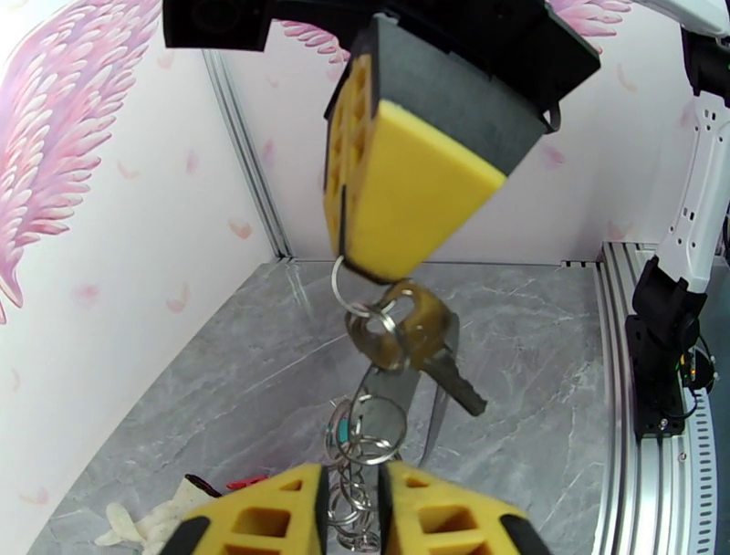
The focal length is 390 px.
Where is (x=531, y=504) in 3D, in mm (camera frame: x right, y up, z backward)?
(170, -213, -295)

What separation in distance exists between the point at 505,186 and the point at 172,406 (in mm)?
682

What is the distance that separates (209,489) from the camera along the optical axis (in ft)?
1.275

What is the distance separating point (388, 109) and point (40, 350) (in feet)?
2.074

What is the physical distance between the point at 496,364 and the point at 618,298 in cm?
23.2

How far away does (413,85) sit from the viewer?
8.1cm

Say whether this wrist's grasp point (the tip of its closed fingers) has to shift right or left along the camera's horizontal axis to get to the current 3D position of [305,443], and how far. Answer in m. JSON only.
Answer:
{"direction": "left", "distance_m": 0.066}

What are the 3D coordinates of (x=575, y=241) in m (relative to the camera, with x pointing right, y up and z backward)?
(0.406, 0.082, -0.622)

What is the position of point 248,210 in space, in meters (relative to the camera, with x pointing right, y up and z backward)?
(-0.255, 0.176, -0.863)

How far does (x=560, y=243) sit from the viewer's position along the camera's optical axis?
639 mm

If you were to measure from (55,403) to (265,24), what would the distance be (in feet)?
2.074

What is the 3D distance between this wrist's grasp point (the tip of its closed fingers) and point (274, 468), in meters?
0.382

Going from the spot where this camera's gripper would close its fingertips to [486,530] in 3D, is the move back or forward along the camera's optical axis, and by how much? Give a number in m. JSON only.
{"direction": "back", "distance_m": 0.033}

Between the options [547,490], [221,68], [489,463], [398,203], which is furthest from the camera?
[221,68]

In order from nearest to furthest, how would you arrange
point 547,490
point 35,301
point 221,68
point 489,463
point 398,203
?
point 398,203, point 547,490, point 489,463, point 35,301, point 221,68

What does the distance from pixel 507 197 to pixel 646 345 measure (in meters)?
0.381

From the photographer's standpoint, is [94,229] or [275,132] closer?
[94,229]

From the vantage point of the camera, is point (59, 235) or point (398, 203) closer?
point (398, 203)

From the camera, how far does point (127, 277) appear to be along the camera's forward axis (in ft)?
1.932

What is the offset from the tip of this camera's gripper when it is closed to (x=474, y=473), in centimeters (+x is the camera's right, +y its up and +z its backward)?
(11.9, -14.6, -25.7)

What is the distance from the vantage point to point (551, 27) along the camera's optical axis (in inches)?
3.11

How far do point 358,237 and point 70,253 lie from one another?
2.025 feet

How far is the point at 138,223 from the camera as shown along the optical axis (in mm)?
608

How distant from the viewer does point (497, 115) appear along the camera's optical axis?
0.089 metres

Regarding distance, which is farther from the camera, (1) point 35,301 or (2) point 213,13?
(1) point 35,301

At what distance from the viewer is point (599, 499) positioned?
0.267 m

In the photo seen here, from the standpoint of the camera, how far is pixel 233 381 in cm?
57.0
